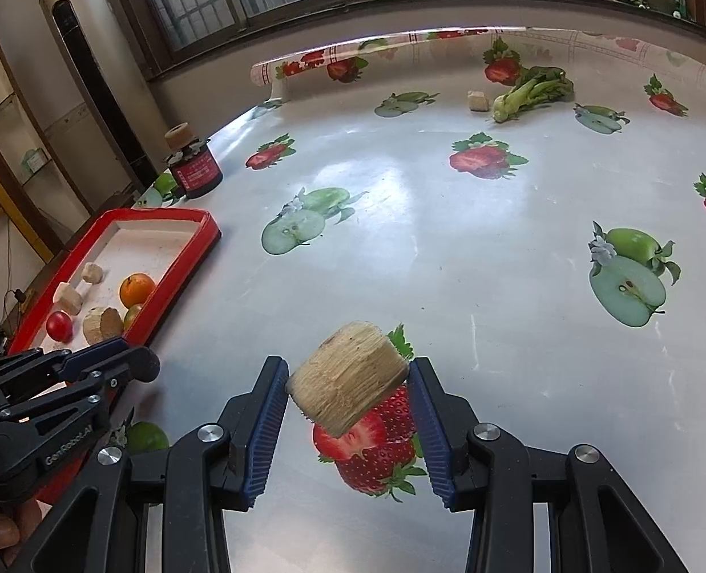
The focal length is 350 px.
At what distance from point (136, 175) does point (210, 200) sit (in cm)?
176.2

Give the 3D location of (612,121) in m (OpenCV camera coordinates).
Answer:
(0.314, -0.195, 0.300)

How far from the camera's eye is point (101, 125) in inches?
55.72

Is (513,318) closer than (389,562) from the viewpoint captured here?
No

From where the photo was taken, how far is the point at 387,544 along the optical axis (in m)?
0.128

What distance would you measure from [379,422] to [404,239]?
135 mm

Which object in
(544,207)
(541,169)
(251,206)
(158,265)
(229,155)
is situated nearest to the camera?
(544,207)

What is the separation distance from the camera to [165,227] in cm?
33.5

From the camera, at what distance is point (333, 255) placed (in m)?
0.263

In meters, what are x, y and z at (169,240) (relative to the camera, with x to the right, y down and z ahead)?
(-0.191, -0.047, 0.330)

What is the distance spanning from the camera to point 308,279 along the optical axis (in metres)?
0.252

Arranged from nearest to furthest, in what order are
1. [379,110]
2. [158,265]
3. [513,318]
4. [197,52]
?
1. [513,318]
2. [158,265]
3. [379,110]
4. [197,52]

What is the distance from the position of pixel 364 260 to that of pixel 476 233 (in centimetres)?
8.3

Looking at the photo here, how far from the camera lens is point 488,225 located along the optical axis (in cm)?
24.1

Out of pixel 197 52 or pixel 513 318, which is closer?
pixel 513 318

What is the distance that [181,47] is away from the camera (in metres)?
1.567

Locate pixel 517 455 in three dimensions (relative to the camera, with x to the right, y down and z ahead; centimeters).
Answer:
(3.8, 4.0, 6.8)

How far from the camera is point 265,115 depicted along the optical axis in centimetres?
53.7

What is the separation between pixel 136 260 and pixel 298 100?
402 mm

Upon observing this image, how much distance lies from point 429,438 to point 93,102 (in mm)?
2091

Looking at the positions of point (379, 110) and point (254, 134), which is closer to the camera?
point (379, 110)

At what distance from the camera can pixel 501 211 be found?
247 millimetres

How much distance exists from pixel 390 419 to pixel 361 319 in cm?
6.8
